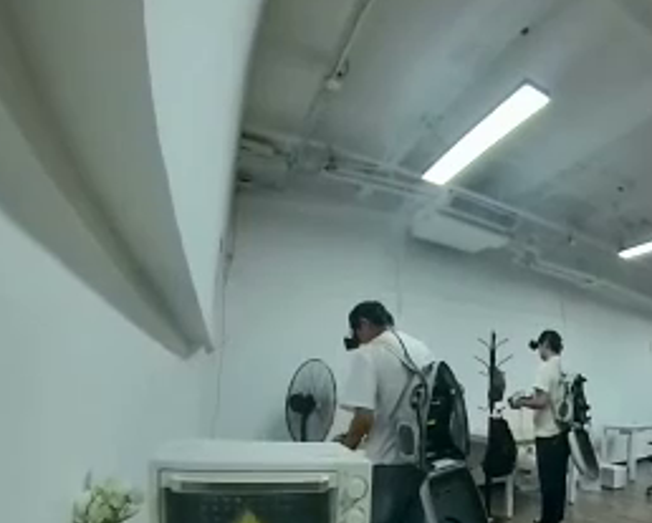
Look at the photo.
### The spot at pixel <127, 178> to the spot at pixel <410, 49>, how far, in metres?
2.30m.

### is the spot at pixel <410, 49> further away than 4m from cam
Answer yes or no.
No.

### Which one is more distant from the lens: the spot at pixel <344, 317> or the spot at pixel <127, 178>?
The spot at pixel <344, 317>.

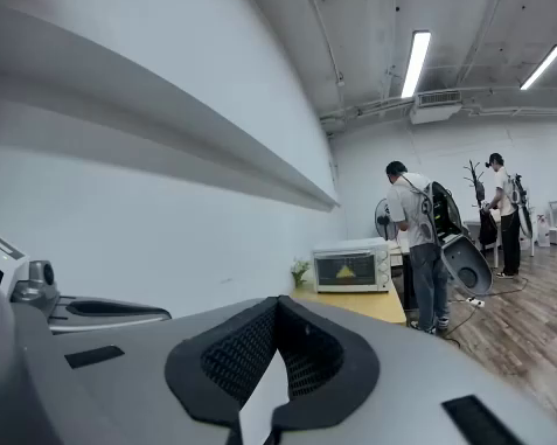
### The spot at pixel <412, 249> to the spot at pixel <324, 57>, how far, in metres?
2.38m.

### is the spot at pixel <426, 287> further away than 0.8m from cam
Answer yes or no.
Yes.

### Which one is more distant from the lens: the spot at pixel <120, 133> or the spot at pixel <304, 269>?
The spot at pixel <304, 269>.

